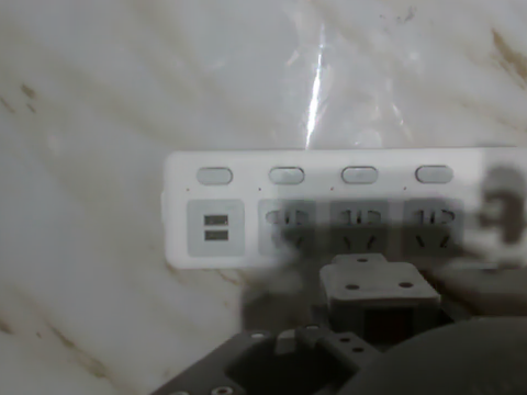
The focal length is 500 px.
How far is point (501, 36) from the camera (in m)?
0.303
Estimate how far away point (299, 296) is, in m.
0.321
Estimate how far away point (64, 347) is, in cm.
33.0
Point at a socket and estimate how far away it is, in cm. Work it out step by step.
Location: (358, 215)
Endpoints: (331, 227), (387, 227)
Apparent size = 387 − 331 = 56 px
Real size ≈ 3.2 cm
Depth = focal length × real size / apparent size = 500 × 3.2 / 56 = 28.6 cm
